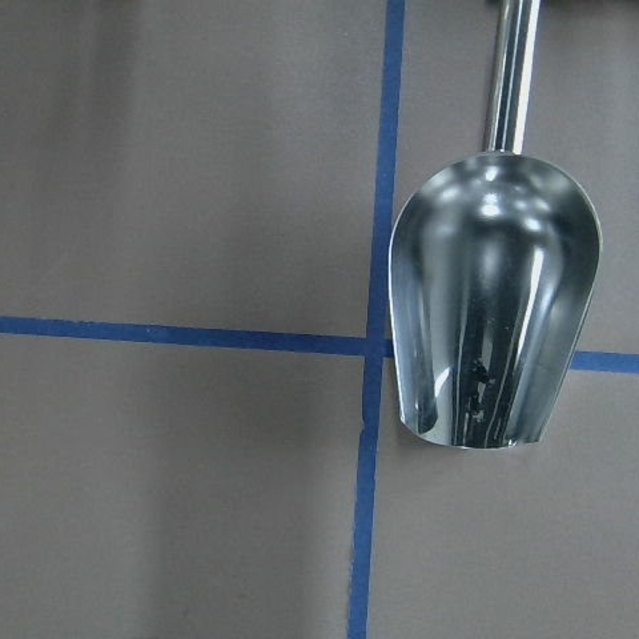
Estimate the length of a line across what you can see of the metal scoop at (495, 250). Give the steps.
Actual size ~ 21.3 cm
Edge pixels: (495, 51), (495, 447)
Size in the image = 447 - 51 = 396 px
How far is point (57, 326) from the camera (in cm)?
35.4
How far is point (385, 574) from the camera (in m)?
0.33
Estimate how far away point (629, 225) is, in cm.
32.4
